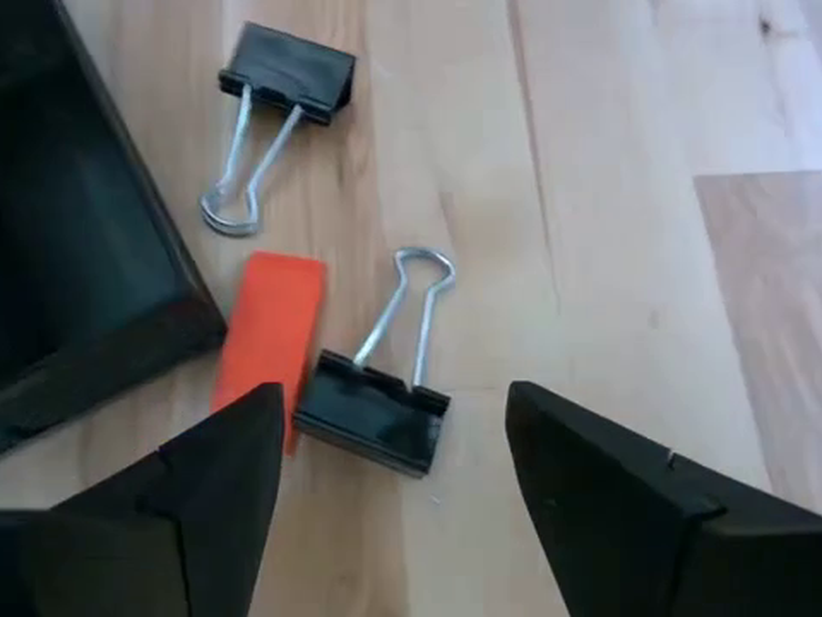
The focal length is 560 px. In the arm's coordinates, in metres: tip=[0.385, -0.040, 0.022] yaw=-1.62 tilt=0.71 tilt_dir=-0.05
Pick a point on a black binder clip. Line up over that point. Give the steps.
Black binder clip: at (377, 408)
Spot straight below the gripper: (395, 424)
Error right in the image ≈ -0.003 m
Error up in the image ≈ 0.004 m
Image right, in the arm's axes = (cos(yaw), sin(yaw)) = (cos(-1.62), sin(-1.62)) = (-0.049, -0.999)
Image up, in the arm's axes = (-sin(yaw), cos(yaw)) = (0.999, -0.049)
Move = error right × image right + error up × image up = -0.003 × (-0.049, -0.999) + 0.004 × (0.999, -0.049) = (0.004, 0.003) m
New position = tip + move = (0.385, -0.040) + (0.004, 0.003) = (0.389, -0.037) m
Length of the move = √(0.004² + 0.003²) = 0.005 m
Already lined up (within 0.02 m)? 0.005 < 0.02, so yes
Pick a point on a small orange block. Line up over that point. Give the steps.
Small orange block: at (268, 338)
Spot straight below the gripper: (395, 424)
Error right in the image ≈ -0.030 m
Error up in the image ≈ 0.022 m
Image right, in the arm's axes = (cos(yaw), sin(yaw)) = (cos(-1.62), sin(-1.62)) = (-0.049, -0.999)
Image up, in the arm's axes = (-sin(yaw), cos(yaw)) = (0.999, -0.049)
Move = error right × image right + error up × image up = -0.030 × (-0.049, -0.999) + 0.022 × (0.999, -0.049) = (0.023, 0.029) m
New position = tip + move = (0.385, -0.040) + (0.023, 0.029) = (0.408, -0.011) m
Length of the move = √(0.023² + 0.029²) = 0.037 m
Already lined up (within 0.02 m)? 0.037 ≥ 0.02, so no
